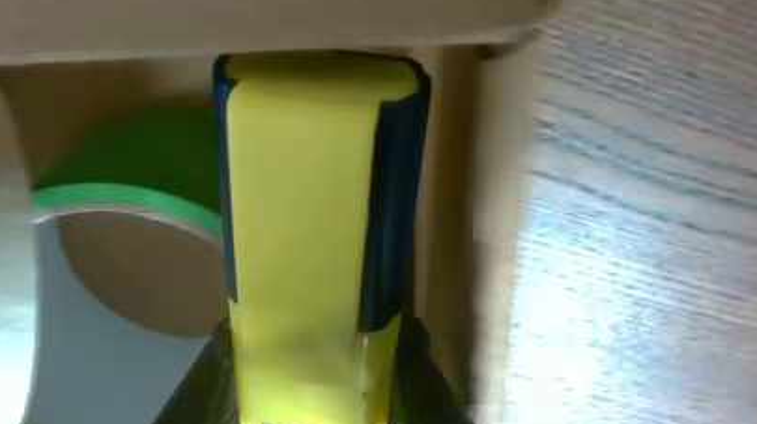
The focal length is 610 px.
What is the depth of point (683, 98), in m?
0.165
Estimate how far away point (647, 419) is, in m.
0.212
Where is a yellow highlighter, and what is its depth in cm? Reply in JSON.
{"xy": [320, 109], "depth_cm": 6.7}
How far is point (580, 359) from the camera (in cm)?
20.2
